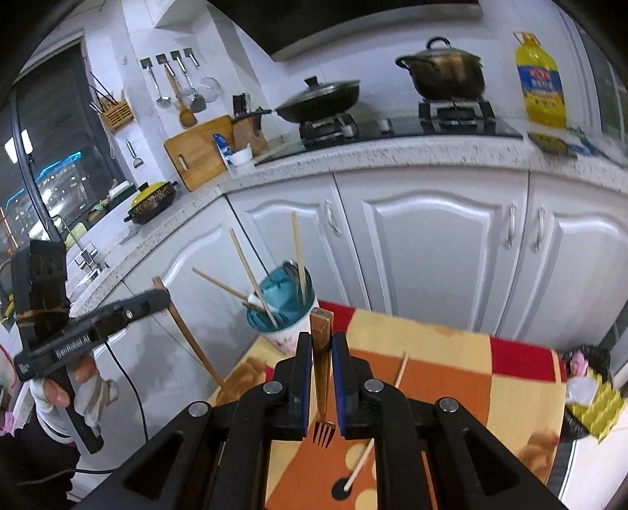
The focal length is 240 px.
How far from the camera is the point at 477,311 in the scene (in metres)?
0.582

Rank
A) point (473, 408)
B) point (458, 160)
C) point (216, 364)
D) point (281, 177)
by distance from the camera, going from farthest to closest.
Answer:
point (216, 364)
point (281, 177)
point (458, 160)
point (473, 408)

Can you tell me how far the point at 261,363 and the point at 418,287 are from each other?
1.541 feet

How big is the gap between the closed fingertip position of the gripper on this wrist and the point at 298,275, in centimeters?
26.5

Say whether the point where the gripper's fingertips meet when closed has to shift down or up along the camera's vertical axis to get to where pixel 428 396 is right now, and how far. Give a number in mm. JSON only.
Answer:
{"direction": "down", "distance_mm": 136}

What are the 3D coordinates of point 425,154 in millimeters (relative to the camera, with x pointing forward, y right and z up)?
(375, 203, 231)

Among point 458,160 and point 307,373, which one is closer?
point 307,373

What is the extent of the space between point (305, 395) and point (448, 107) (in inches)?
30.82

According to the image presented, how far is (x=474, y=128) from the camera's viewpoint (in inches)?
15.41

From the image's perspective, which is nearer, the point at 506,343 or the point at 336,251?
the point at 506,343

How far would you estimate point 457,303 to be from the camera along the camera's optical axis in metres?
0.609

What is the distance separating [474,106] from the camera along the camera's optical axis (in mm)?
447

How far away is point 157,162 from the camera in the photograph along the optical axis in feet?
3.159

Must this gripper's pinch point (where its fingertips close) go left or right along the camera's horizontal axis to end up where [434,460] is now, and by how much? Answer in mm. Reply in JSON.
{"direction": "right", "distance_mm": 34}

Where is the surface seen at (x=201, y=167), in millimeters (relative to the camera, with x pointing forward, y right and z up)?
(937, -530, 508)

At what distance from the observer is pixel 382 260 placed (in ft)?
2.151

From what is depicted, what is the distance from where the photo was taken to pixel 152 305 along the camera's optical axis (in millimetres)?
170

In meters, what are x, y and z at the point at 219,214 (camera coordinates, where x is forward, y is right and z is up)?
(0.791, -0.346, 0.226)

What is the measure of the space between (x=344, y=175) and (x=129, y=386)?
899 millimetres

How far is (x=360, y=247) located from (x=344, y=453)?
51.9 centimetres

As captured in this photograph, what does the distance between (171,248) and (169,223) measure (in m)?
0.083

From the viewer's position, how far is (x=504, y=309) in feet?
1.706

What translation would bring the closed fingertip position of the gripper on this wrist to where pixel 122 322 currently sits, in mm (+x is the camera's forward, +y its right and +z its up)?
(12, -152, 2)

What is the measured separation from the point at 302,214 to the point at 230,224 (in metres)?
0.316

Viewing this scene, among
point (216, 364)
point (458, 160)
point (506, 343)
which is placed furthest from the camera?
point (216, 364)

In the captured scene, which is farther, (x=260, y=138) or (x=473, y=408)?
(x=260, y=138)

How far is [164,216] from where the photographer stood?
2.418 feet
